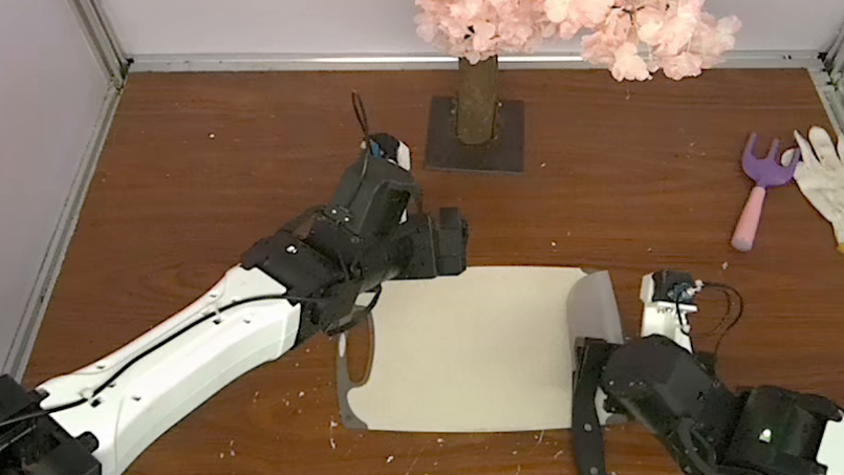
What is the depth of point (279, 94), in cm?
122.0
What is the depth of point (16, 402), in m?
0.45
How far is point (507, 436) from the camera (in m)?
0.86
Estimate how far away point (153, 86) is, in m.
1.27
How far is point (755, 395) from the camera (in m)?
0.60
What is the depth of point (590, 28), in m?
0.76
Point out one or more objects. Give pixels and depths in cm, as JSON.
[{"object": "dark metal tree base plate", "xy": [445, 147], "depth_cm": 112.5}, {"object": "purple pink garden fork", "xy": [770, 170], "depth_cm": 107.5}]
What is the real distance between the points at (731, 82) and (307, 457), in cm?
83.7
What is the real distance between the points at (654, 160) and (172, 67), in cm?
79.0
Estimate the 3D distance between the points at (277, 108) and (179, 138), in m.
0.15
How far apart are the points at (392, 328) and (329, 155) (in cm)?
29.6
